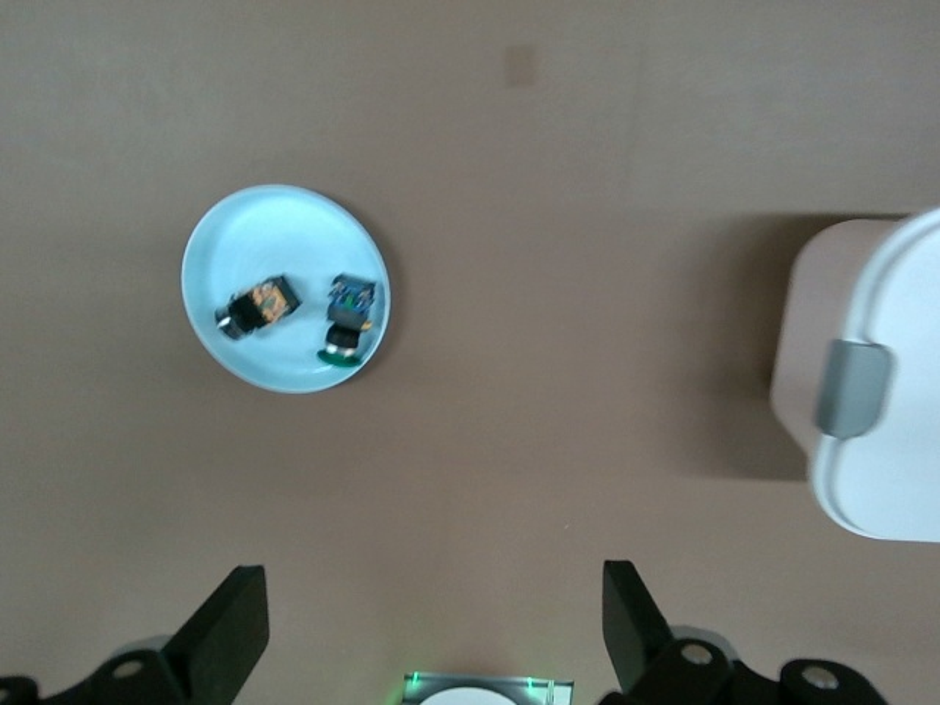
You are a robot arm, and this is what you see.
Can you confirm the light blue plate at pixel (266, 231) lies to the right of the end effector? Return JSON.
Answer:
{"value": false}
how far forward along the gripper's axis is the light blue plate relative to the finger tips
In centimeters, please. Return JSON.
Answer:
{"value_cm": 34.9}
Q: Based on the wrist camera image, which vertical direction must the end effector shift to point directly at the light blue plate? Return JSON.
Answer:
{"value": "up"}
